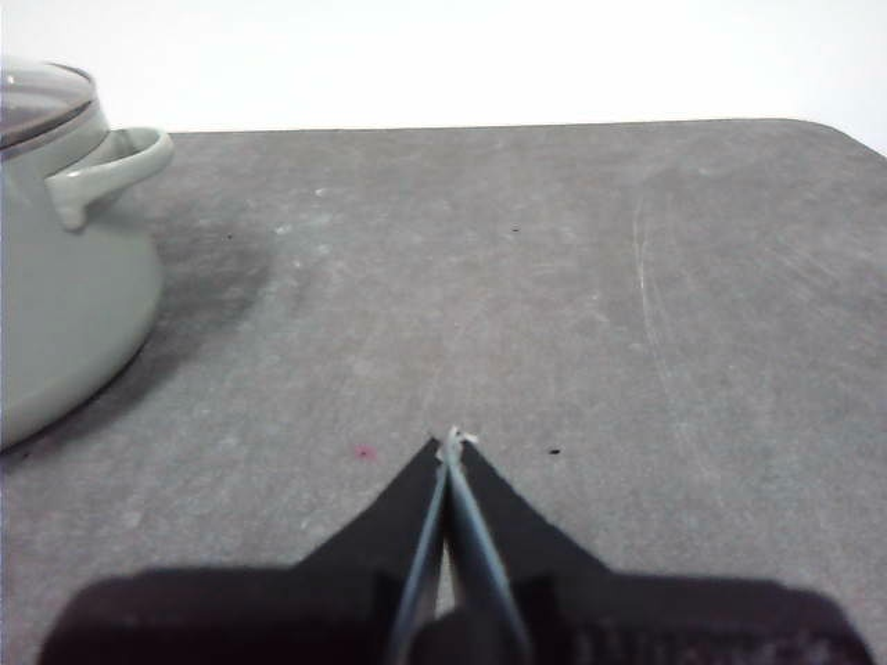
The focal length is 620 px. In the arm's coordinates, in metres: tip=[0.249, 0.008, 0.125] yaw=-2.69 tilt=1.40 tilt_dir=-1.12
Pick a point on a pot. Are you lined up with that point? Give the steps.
Pot: at (68, 265)
Spot straight below the gripper: below the image
Error right in the image ≈ -0.171 m
Error up in the image ≈ 0.153 m
Image right, in the arm's axes = (cos(yaw), sin(yaw)) = (cos(-2.69), sin(-2.69)) = (-0.900, -0.436)
Image up, in the arm's axes = (-sin(yaw), cos(yaw)) = (0.436, -0.900)
Move = error right × image right + error up × image up = -0.171 × (-0.900, -0.436) + 0.153 × (0.436, -0.900) = (0.221, -0.063) m
Target = tip + move = (0.249, 0.008) + (0.221, -0.063) = (0.470, -0.055) m
Distance to move = √(0.221² + (-0.063)²) = 0.230 m
Lined up (within 0.02 m)? 0.230 ≥ 0.02, so no
